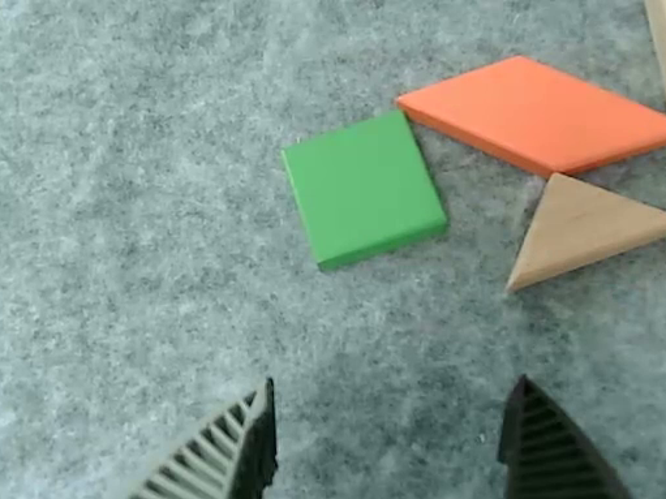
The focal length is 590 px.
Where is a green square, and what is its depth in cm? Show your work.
Pixel: (365, 189)
Opposite edges: (299, 211), (426, 168)
Apparent size = √((426 − 299)² + (211 − 168)²) = 134 px
True size ≈ 3.2 cm
Depth = focal length × true size / apparent size = 590 × 3.2 / 134 = 14.1 cm
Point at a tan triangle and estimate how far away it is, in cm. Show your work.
Pixel: (584, 235)
Opposite edges: (569, 177), (598, 261)
Apparent size = √((598 − 569)² + (261 − 177)²) = 89 px
True size ≈ 2.1 cm
Depth = focal length × true size / apparent size = 590 × 2.1 / 89 = 13.9 cm
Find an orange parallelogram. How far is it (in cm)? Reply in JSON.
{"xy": [544, 116], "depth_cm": 14.6}
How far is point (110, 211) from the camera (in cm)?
15.3
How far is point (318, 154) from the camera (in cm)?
14.6
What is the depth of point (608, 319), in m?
0.137
